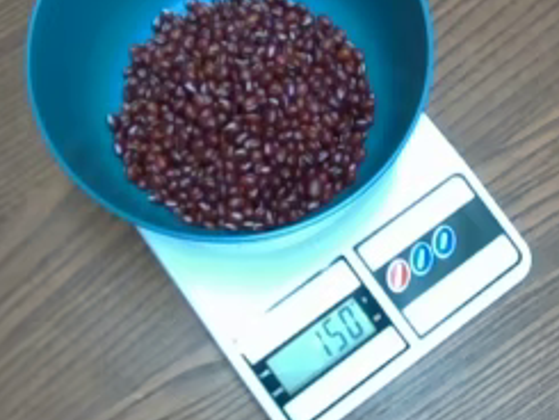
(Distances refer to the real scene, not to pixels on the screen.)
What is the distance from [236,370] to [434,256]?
113 millimetres

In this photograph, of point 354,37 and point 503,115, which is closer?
point 354,37

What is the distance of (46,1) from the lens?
31.5cm

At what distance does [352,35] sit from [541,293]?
0.533 feet

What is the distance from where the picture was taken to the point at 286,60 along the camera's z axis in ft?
1.16

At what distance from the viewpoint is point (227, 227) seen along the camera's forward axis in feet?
1.11

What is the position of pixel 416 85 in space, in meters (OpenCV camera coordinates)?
(0.058, -0.053, 0.312)

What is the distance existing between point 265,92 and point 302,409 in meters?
0.15

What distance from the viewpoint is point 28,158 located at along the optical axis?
1.334 ft

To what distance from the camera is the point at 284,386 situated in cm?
35.0

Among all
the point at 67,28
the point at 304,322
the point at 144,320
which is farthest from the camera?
the point at 144,320

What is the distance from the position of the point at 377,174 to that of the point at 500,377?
0.469ft

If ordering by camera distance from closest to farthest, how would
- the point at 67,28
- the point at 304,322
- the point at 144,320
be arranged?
the point at 67,28, the point at 304,322, the point at 144,320

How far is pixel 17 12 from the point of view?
1.418 feet

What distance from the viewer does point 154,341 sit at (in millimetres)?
376

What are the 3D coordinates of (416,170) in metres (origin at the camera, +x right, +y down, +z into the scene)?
(0.069, -0.020, 0.370)

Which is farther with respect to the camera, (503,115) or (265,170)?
(503,115)

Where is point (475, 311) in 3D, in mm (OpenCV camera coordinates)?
(97, 50, 358)

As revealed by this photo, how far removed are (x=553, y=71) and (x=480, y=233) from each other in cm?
11.1

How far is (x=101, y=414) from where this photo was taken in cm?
36.7

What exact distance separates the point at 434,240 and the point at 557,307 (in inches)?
2.92

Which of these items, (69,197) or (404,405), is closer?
(404,405)

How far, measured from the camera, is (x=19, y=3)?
0.43 m
